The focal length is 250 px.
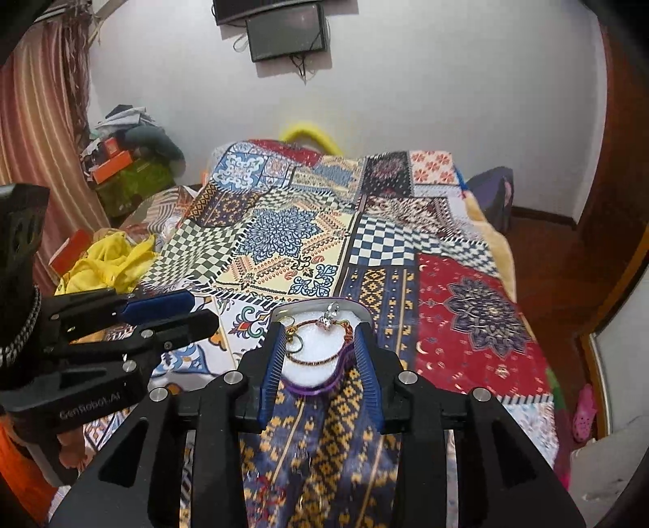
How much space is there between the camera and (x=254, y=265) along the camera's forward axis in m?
0.34

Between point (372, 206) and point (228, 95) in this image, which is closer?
point (372, 206)

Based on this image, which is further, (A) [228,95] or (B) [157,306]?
(A) [228,95]

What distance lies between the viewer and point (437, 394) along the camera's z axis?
0.220 ft

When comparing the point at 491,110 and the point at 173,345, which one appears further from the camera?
the point at 491,110

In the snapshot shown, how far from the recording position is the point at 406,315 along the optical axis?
9.67 inches

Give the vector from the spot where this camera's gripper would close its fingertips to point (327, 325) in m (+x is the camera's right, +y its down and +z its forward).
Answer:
(0.009, 0.018, 0.104)

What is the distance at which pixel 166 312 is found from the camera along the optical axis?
5.91 inches

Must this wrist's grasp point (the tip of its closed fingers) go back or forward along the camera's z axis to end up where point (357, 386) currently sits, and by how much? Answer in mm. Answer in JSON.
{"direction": "forward", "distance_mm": 69}

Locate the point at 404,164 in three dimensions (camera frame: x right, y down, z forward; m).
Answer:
(0.248, -0.295, 0.635)

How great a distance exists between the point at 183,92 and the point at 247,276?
5.225 ft

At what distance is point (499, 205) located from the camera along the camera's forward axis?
1.03m

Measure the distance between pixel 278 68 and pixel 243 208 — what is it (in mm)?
1067

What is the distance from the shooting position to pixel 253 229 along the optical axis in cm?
40.1

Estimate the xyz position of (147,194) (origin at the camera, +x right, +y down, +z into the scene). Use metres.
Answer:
(-1.134, -0.496, 1.341)

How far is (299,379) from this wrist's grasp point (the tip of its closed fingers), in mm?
78

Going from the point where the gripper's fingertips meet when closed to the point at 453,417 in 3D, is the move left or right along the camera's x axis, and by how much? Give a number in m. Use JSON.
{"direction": "right", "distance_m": 0.042}

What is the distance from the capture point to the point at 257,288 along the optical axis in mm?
312

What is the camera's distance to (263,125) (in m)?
1.28

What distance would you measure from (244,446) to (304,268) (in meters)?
0.22

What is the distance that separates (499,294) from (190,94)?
5.825 feet

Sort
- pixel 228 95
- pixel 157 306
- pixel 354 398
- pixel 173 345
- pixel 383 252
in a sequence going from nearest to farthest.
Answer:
1. pixel 173 345
2. pixel 157 306
3. pixel 354 398
4. pixel 383 252
5. pixel 228 95

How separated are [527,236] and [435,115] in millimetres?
961

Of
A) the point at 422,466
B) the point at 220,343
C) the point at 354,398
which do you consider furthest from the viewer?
the point at 220,343

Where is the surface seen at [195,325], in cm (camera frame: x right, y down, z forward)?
(-7.2, 3.4, 13.4)

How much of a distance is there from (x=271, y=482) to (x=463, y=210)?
0.62m

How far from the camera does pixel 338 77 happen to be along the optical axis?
102.5cm
